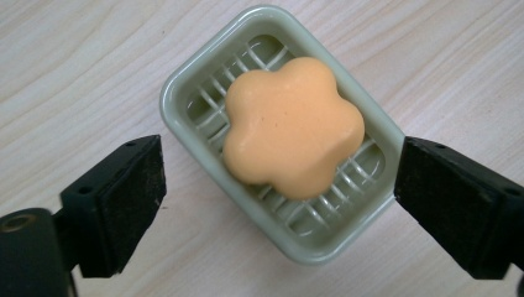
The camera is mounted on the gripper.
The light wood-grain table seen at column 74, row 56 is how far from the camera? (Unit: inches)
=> It's roughly 7 in from the lens.
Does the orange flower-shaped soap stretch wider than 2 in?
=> Yep.
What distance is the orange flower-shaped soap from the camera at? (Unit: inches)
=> Roughly 5 in from the viewpoint.
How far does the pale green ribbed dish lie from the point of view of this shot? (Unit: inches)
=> I'd say 5 in.
